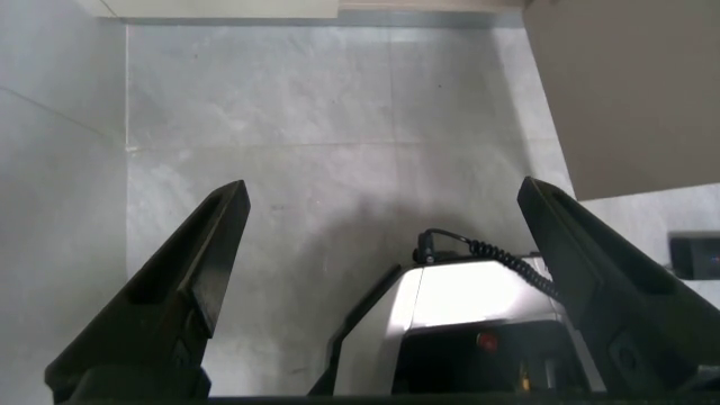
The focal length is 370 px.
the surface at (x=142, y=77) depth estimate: 29.1 inches.
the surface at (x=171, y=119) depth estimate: 29.2 inches.
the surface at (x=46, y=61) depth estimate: 20.9 inches.
